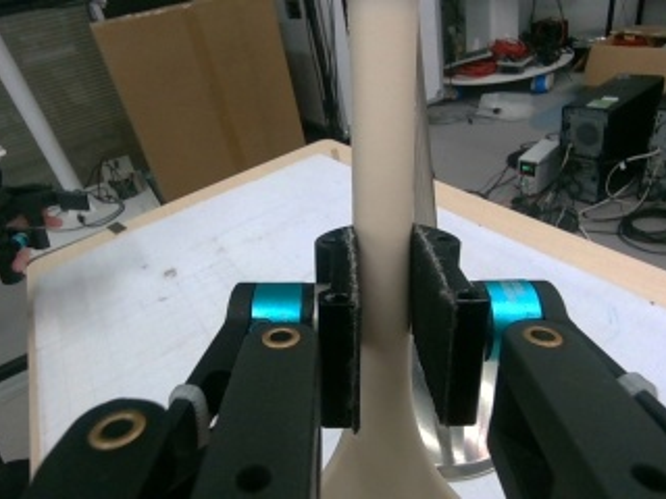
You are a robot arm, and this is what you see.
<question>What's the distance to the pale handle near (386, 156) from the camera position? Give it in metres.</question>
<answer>0.096 metres from the camera.</answer>
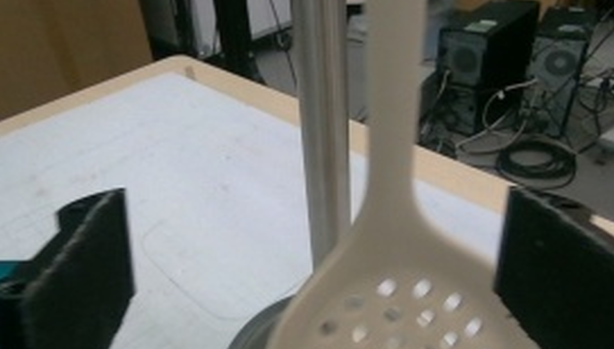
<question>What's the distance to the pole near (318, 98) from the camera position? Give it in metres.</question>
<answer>0.181 metres from the camera.</answer>
